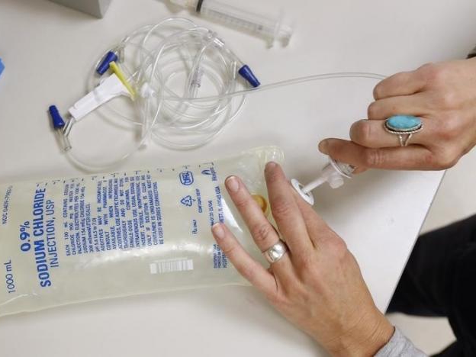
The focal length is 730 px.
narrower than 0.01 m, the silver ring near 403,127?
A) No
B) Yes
A

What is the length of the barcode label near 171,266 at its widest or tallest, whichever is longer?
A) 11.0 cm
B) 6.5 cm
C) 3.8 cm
C

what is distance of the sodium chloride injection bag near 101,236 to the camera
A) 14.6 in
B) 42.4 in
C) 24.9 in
C

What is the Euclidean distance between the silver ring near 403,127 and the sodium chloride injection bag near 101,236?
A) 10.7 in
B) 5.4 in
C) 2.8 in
A

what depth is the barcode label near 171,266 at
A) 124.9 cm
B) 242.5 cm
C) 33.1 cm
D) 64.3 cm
D

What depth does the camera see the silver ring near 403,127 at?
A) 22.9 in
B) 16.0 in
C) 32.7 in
A

